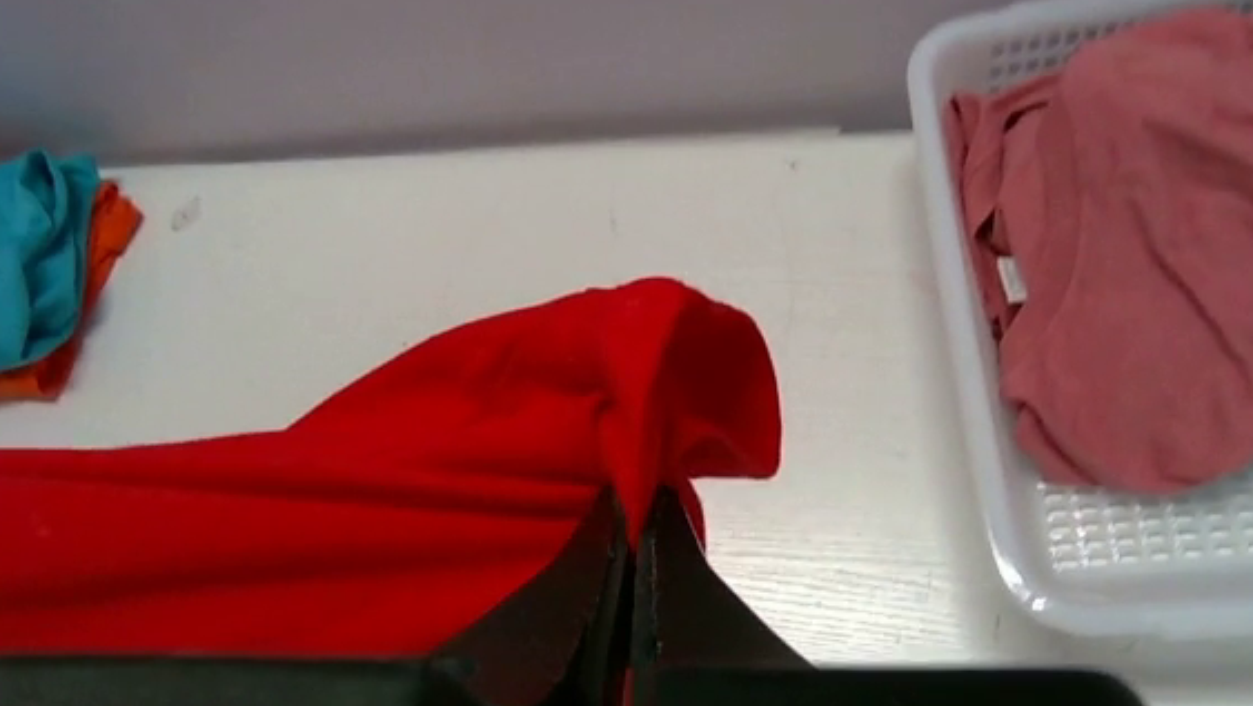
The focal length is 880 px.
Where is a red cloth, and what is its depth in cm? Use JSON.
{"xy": [363, 528], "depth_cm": 16.2}
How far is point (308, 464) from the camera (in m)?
0.160
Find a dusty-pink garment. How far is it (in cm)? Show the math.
Location: (1185, 190)
Edges: (1152, 23), (1240, 466)
Apparent span = √((1240 - 1152)² + (466 - 23)²) = 452 px
Actual span ≈ 23.8 cm
Distance = focal length × actual span / apparent span = 880 × 23.8 / 452 = 46.3 cm
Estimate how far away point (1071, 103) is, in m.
0.453
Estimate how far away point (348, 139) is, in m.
0.702
